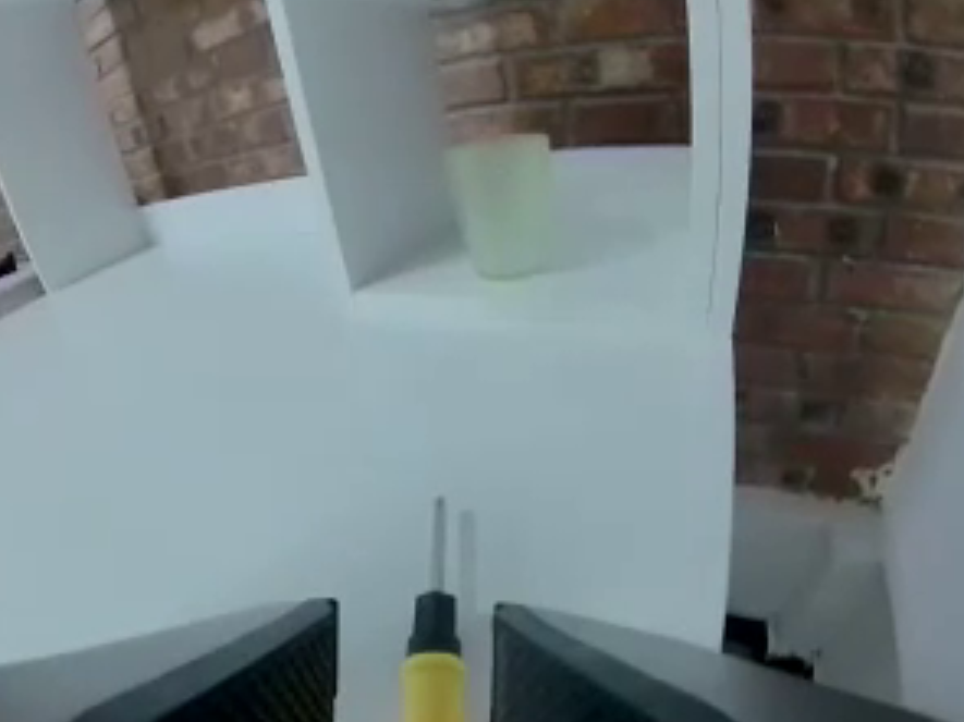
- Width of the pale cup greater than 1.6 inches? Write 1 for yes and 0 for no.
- 1
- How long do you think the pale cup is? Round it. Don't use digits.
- four inches
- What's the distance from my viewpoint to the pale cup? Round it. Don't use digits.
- fourteen inches
